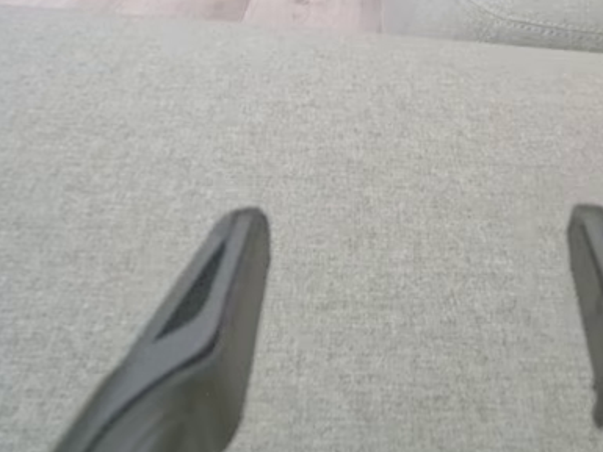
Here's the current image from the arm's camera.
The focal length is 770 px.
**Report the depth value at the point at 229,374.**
0.088 m

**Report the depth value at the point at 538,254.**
0.259 m

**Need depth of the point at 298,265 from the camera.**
0.253 m

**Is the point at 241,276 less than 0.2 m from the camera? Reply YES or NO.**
YES

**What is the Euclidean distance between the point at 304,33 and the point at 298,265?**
0.232 m

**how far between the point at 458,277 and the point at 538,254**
0.033 m

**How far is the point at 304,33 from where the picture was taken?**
0.448 m

